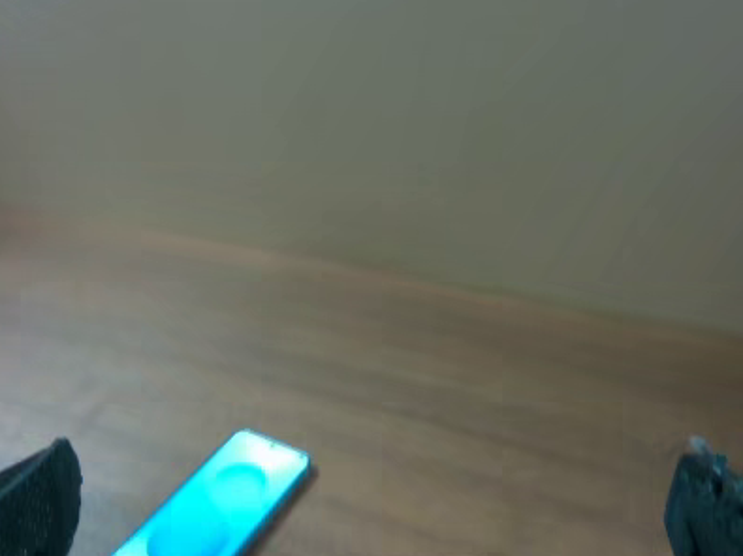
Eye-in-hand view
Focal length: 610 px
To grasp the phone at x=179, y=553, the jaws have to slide left.
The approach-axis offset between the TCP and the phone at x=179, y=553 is 19.3 centimeters.
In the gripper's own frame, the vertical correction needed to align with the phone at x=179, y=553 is 25.1 centimeters down.
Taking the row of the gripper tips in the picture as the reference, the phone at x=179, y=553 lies below it.
